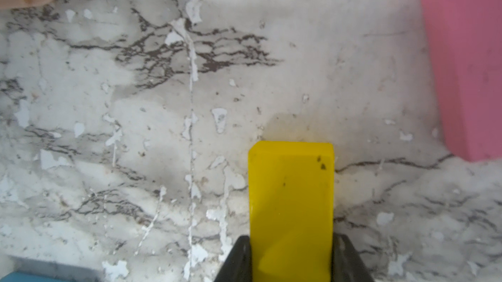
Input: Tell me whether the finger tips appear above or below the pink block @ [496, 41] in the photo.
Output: Below.
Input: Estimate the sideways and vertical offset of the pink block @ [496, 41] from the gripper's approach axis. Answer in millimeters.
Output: Right 59 mm, up 75 mm.
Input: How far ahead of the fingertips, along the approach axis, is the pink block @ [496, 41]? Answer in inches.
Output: 0.3 in.
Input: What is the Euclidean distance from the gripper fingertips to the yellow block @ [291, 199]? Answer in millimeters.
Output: 28 mm.
